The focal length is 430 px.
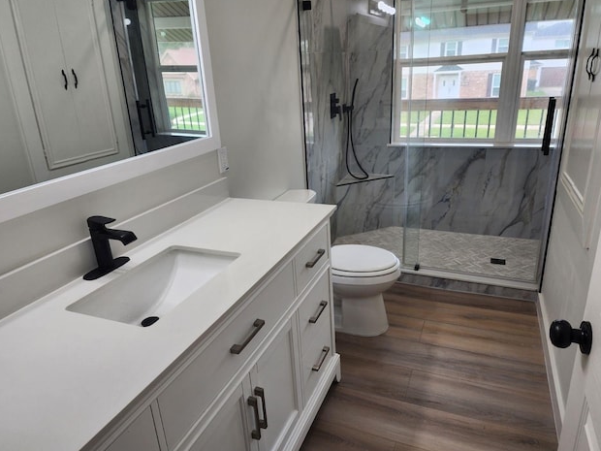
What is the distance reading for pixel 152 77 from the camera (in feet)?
5.31

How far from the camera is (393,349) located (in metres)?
2.35

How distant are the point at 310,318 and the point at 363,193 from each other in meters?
1.97

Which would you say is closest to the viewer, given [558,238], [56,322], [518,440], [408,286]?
[56,322]

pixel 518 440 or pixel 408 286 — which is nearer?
pixel 518 440

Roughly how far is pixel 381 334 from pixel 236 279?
4.93 ft

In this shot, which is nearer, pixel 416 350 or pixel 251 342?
pixel 251 342

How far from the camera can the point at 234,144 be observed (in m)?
2.10

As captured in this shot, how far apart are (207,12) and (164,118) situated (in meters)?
0.55

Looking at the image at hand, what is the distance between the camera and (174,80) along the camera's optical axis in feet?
5.68

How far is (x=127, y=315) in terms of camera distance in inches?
52.0

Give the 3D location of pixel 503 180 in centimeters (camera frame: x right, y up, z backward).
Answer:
(168, 37, -354)

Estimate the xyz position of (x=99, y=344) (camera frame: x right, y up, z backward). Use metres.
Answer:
(-0.44, -0.26, -0.94)

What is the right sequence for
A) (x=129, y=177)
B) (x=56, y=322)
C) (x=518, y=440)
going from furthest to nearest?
(x=518, y=440) > (x=129, y=177) > (x=56, y=322)

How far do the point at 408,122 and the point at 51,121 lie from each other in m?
2.61

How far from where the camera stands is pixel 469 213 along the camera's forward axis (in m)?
3.70

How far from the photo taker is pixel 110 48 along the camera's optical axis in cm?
141

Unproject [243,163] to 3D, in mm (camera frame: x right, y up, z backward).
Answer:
(-290, 318, -2189)

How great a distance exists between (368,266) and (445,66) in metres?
2.13

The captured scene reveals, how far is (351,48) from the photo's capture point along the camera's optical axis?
340 cm

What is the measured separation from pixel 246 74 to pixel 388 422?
1.77m

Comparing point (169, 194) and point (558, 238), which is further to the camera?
point (558, 238)

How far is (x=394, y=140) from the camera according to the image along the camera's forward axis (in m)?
3.47
